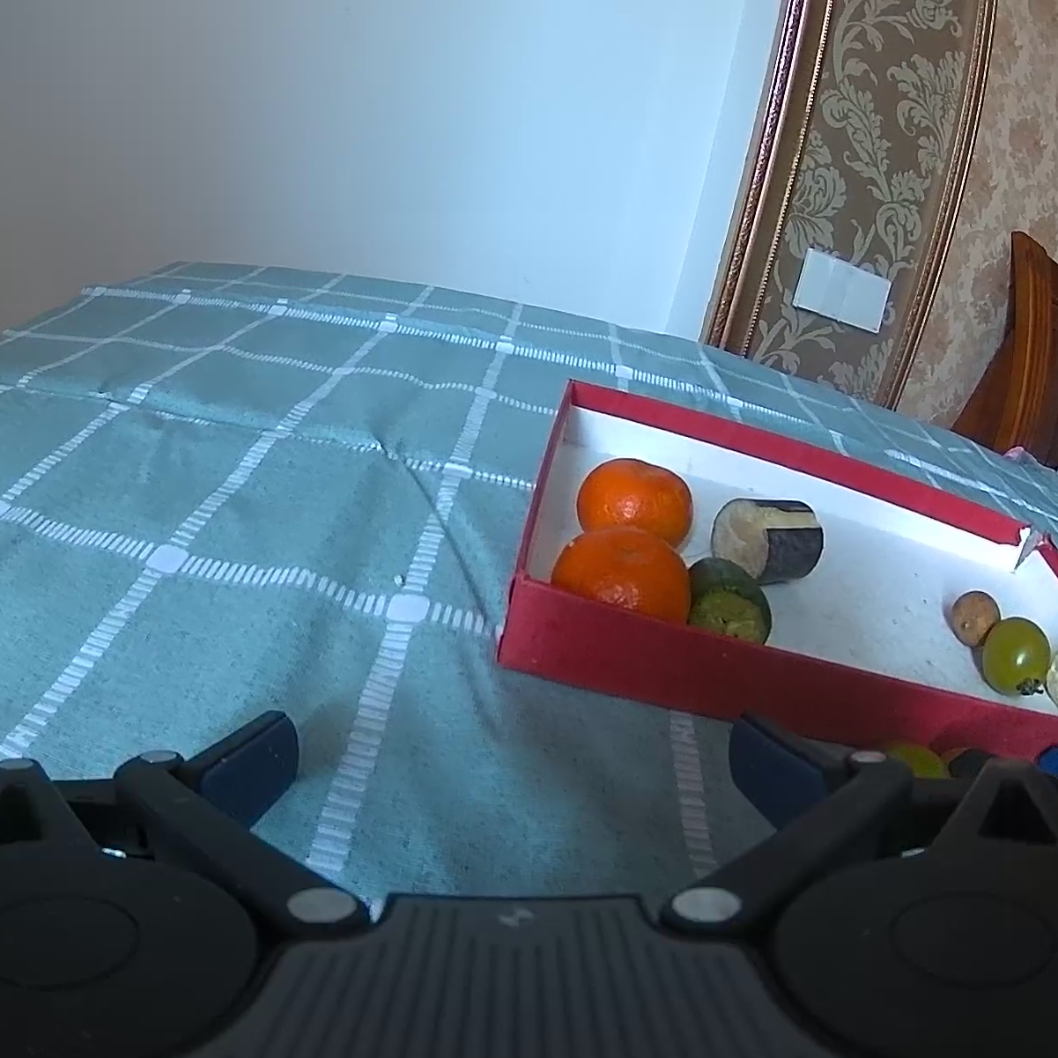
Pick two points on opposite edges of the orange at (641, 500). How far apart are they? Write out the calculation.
Physical size ≈ 4.5 cm
Endpoints: (579, 489), (692, 509)
Apparent size = sqrt((692 - 579)^2 + (509 - 489)^2) = 115 px
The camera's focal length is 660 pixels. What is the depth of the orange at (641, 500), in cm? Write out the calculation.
Depth = focal length * physical size / apparent size = 660 * 4.5 / 115 = 25.8 cm
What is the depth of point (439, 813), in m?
0.148
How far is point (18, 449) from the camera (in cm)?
23.7
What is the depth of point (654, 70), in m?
0.676
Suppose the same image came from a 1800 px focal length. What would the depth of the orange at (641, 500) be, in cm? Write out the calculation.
Depth = focal length * physical size / apparent size = 1800 * 4.5 / 115 = 70.4 cm
